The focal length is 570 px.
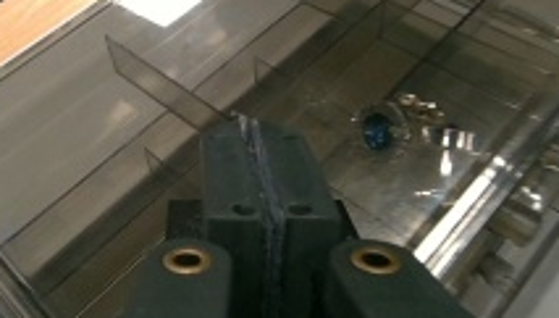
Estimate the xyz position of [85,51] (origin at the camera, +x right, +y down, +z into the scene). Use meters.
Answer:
(-0.067, -0.037, 0.187)

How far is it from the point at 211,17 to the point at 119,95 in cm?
4.9

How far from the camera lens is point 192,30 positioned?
0.22 metres

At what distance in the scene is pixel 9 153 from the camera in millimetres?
178

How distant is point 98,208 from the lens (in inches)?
8.87

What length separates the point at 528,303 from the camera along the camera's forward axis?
0.756ft

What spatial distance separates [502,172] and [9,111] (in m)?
0.14

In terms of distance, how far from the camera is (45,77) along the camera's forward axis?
0.18 meters

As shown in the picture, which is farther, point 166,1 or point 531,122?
point 166,1

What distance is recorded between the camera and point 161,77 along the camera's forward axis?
211 millimetres

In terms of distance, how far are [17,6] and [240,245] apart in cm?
34.8

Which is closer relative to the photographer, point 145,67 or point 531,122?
point 531,122

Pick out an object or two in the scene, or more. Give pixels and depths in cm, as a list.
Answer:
- unlabelled smoky organizer box (27, 119): 17.9 cm

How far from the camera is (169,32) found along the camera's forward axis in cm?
21.1

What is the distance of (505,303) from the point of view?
0.23m

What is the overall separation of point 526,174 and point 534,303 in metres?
0.10

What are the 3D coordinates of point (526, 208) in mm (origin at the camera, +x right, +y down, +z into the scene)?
(59, 12, 151)
